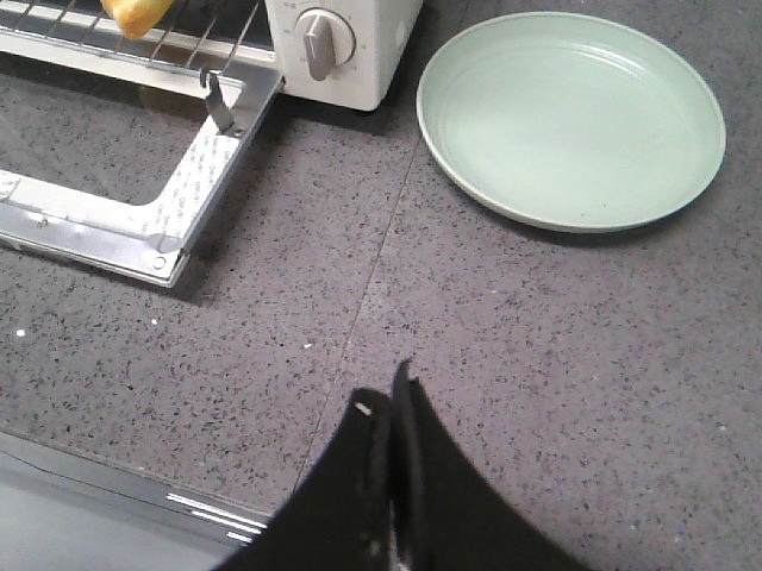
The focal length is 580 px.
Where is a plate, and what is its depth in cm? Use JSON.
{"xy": [572, 119], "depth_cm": 41.2}
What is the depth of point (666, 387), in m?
0.315
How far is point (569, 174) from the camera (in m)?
0.386
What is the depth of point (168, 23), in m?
0.409
